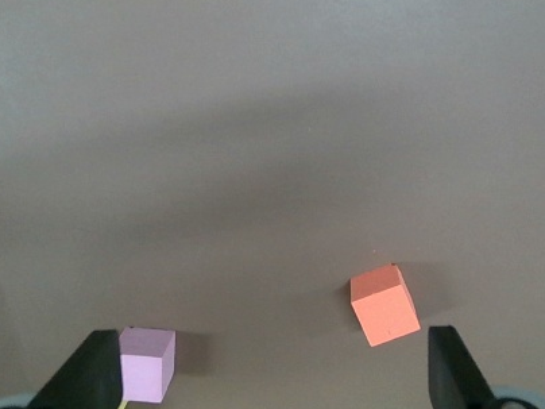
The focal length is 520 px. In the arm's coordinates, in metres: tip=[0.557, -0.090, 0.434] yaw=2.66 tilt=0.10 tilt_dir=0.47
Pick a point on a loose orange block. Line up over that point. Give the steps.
Loose orange block: at (383, 305)
Spot straight below the gripper: (319, 121)
Gap right in the image ≈ 0.071 m
Gap up in the image ≈ -0.199 m
Image right, in the arm's axes = (cos(yaw), sin(yaw)) = (cos(2.66), sin(2.66)) = (-0.886, 0.463)
Image up, in the arm's axes = (-sin(yaw), cos(yaw)) = (-0.463, -0.886)
Move = gap right × image right + gap up × image up = 0.071 × (-0.886, 0.463) + (-0.199) × (-0.463, -0.886) = (0.029, 0.209) m
Target = tip + move = (0.557, -0.090) + (0.029, 0.209) = (0.586, 0.119) m
Distance to move = √(0.029² + 0.209²) = 0.211 m
Lined up before the move (within 0.02 m)? 0.211 ≥ 0.02, so no
